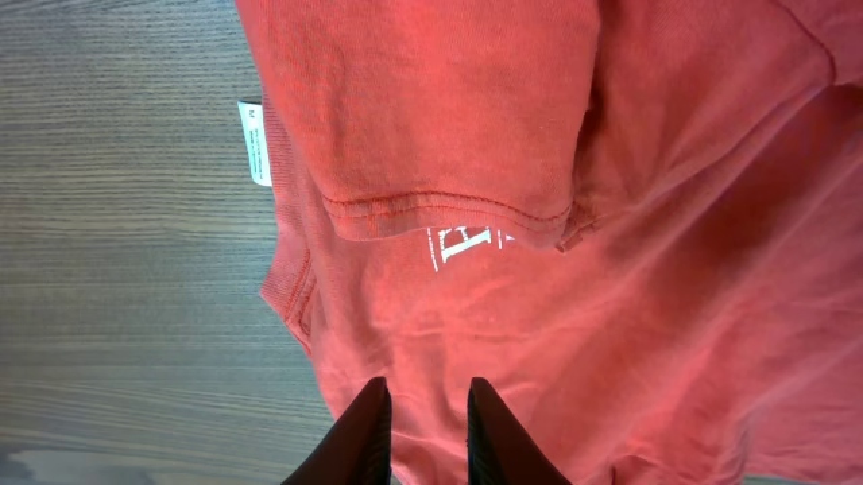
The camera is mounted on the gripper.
How far ahead of your fingertips is the red cloth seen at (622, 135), counting only the way the gripper faces, in millimetres? A rough figure will do.
Answer:
88 mm
For the red cloth, what's the left/right correction for the gripper, in millimetres? A rough figure will do.
Answer:
69 mm to the right
